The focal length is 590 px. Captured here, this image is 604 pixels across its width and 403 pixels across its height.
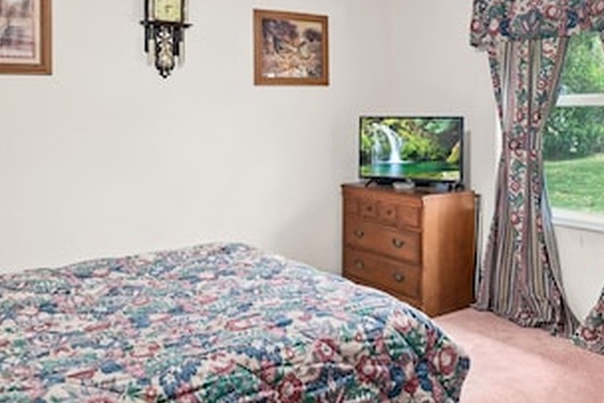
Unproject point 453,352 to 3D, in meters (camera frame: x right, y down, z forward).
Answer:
(0.57, 0.54, 2.24)

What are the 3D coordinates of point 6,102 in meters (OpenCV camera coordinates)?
(-1.59, -0.55, 3.22)

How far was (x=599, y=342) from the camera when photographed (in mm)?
3374

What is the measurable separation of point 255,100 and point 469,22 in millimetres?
1607

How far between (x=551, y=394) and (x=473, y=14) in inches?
93.0

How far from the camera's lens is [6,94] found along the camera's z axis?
126 inches

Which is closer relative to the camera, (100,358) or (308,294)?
(100,358)

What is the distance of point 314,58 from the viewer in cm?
426

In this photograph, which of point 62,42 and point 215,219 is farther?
point 215,219

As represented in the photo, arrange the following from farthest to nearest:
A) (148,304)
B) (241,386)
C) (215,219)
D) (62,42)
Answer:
(215,219)
(62,42)
(148,304)
(241,386)

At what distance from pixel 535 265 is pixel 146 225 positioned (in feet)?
8.04

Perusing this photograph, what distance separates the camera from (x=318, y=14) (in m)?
4.24

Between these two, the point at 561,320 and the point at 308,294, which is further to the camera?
the point at 561,320

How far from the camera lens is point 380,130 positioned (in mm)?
4208

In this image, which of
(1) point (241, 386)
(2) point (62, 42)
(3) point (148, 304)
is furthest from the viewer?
(2) point (62, 42)

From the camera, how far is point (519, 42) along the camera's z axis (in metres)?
3.60

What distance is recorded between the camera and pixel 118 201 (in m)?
3.62

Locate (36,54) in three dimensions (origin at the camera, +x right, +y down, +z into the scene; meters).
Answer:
(-1.46, -0.83, 3.25)

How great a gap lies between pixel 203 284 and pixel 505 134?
2267 millimetres

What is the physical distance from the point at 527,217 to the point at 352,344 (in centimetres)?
216

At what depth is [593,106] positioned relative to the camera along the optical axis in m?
3.49

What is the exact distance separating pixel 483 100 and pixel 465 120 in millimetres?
207

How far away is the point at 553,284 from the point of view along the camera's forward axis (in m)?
3.68
